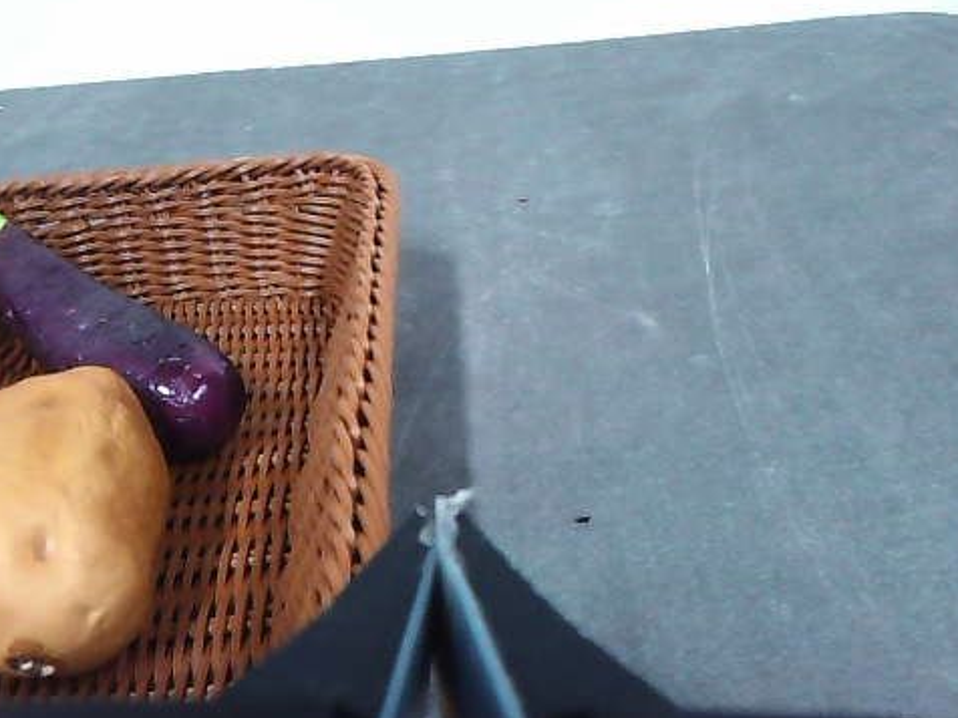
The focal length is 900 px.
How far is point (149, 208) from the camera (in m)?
0.389
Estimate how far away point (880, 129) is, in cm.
52.4
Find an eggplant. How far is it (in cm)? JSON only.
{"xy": [101, 334], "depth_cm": 30.6}
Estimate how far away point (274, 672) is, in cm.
8.3
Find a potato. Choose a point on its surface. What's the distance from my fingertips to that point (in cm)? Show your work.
Where the fingertips would meet: at (447, 530), depth ≈ 13.4 cm
Potato: at (45, 521), depth ≈ 22.0 cm
Forward = object depth − fingertip depth = 22.0 − 13.4 = 8.6 cm
Right of the fingertips ≈ -9.7 cm
Down from the fingertips ≈ 1.4 cm
Total distance = √(forward² + right² + down²) = √(8.6² + (-9.7)² + 1.4²) = 13.0 cm
